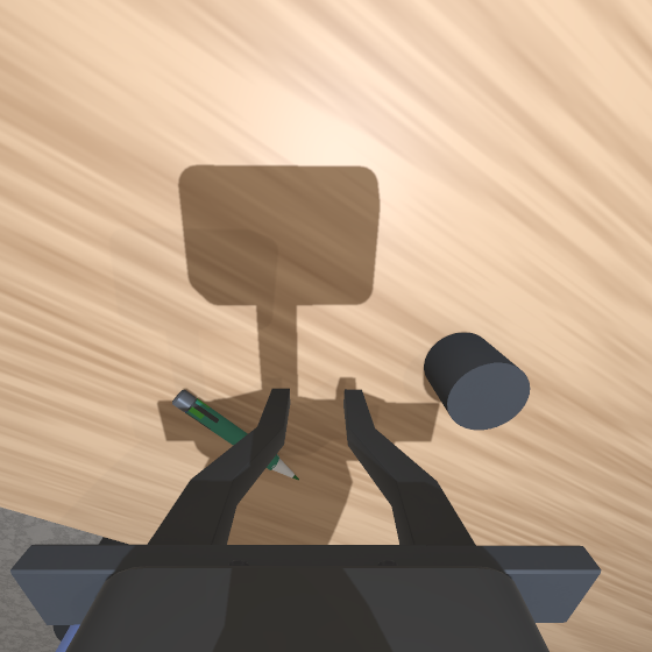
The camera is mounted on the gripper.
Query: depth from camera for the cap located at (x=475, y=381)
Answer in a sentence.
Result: The distance from the camera to the cap located at (x=475, y=381) is 125 millimetres.
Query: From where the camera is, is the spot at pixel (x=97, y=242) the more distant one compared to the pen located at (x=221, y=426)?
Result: No.
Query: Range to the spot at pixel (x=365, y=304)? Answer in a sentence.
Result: Along the camera's viewing axis, the spot at pixel (x=365, y=304) is 143 millimetres out.
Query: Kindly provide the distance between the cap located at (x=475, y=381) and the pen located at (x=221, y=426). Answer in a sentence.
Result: The Euclidean distance from the cap located at (x=475, y=381) to the pen located at (x=221, y=426) measures 130 millimetres.
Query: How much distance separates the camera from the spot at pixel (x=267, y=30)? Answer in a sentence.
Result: The distance from the camera to the spot at pixel (x=267, y=30) is 102 millimetres.
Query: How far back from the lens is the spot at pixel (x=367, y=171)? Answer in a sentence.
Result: The camera is separated from the spot at pixel (x=367, y=171) by 120 millimetres.
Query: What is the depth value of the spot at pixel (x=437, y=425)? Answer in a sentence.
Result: Relative to the camera, the spot at pixel (x=437, y=425) sits at a depth of 174 millimetres.
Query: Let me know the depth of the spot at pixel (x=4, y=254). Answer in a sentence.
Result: The depth of the spot at pixel (x=4, y=254) is 128 millimetres.
